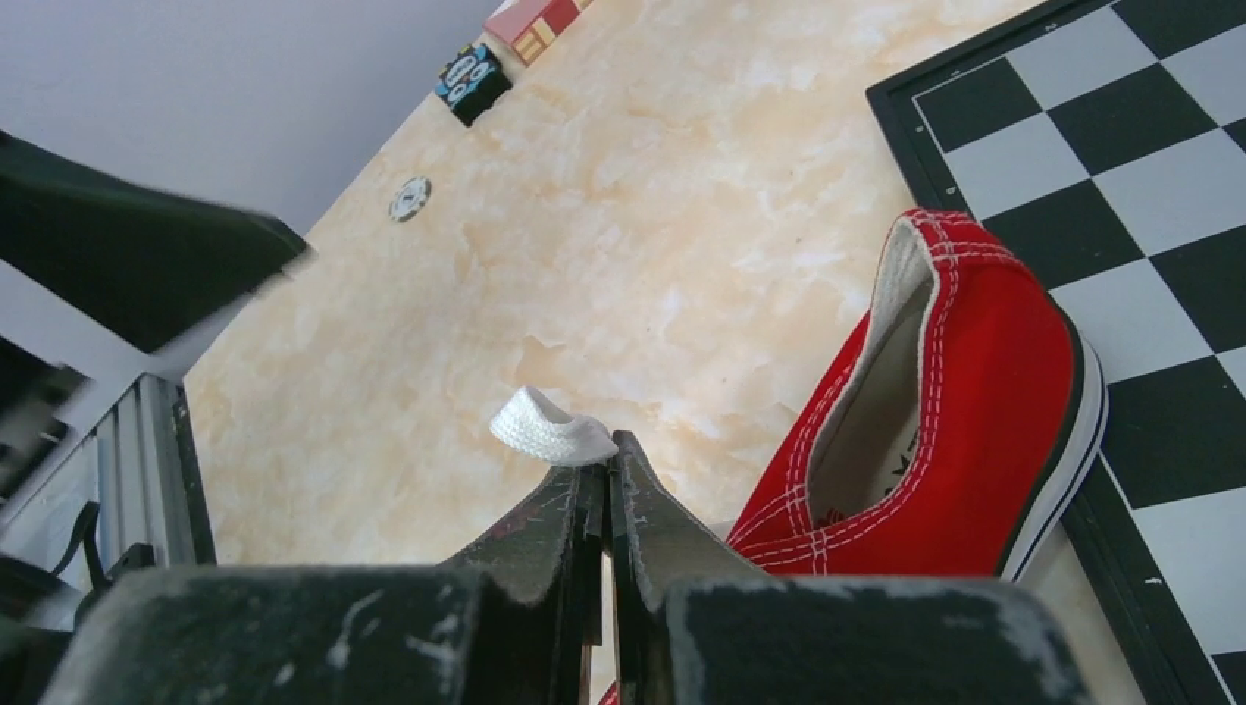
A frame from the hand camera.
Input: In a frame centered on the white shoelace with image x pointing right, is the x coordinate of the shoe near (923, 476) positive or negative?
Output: Positive.
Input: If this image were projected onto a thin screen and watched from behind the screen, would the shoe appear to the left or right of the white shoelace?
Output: Left.
